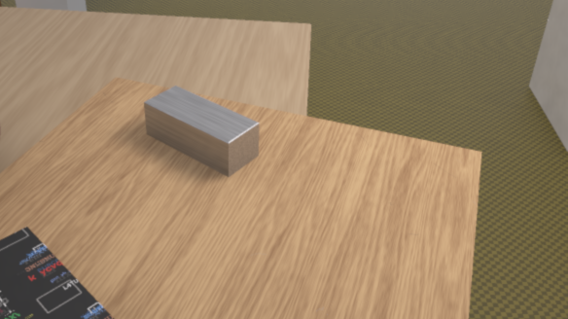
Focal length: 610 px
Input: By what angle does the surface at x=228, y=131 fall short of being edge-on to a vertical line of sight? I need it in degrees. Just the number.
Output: 90
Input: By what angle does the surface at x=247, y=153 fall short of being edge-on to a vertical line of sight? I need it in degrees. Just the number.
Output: 0
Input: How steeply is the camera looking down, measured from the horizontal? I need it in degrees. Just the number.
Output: 36
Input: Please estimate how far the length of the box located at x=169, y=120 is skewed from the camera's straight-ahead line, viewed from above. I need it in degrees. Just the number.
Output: 55
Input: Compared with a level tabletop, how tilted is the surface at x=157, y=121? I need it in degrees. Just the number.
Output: 90
